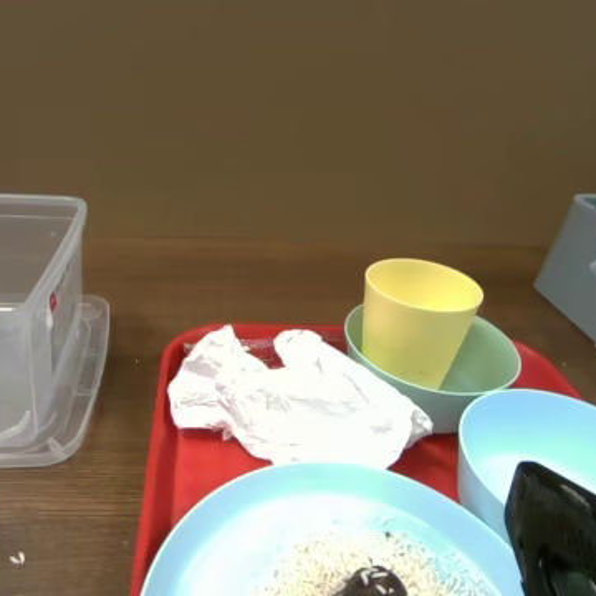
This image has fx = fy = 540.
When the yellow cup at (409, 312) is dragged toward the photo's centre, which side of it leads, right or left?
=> Left.
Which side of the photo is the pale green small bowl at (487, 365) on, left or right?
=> Right.
